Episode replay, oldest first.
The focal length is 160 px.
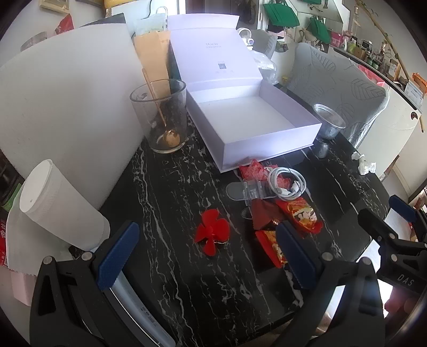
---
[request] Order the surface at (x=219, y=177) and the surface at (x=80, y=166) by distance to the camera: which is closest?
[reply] Looks like the surface at (x=80, y=166).
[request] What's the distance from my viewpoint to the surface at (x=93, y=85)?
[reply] Somewhere near 0.166 m.
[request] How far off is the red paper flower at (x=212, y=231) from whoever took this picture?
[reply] Roughly 0.187 m from the viewpoint.
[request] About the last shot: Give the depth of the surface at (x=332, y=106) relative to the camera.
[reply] Estimated at 0.440 m.
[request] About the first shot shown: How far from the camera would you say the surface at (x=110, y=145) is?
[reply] Around 0.223 m.
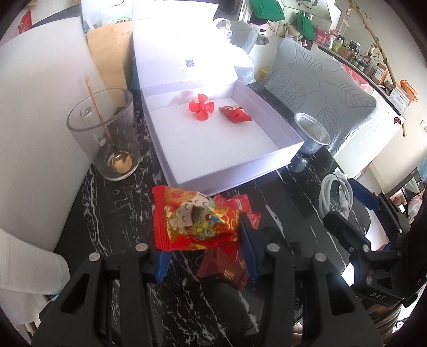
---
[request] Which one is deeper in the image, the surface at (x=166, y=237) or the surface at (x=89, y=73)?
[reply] Looks like the surface at (x=89, y=73).
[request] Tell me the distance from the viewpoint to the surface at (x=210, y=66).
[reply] 0.314 m, roughly.
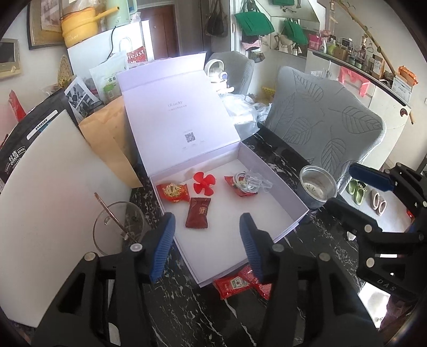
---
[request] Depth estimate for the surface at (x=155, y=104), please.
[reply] It's 0.338 m away.
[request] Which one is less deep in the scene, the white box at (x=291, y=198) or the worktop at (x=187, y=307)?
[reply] Looks like the worktop.
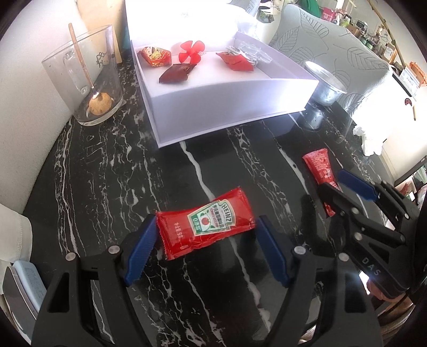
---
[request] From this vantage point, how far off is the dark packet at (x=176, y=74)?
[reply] Somewhere near 0.200 m.
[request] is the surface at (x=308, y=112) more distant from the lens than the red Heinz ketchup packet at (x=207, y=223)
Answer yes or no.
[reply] Yes.
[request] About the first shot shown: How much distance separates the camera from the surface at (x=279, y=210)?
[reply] 0.199 m, roughly.
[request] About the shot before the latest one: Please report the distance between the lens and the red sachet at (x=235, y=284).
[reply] Looks like 0.218 m.
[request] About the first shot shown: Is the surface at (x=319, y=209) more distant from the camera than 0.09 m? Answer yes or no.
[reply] Yes.
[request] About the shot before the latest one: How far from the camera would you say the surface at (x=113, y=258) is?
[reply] I'd say 0.066 m.
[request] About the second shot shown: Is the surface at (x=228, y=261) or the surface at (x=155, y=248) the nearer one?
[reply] It looks like the surface at (x=155, y=248) is nearer.
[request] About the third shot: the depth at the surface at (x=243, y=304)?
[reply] The surface at (x=243, y=304) sits about 0.197 m away.
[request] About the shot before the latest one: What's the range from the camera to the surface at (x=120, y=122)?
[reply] I'd estimate 0.313 m.
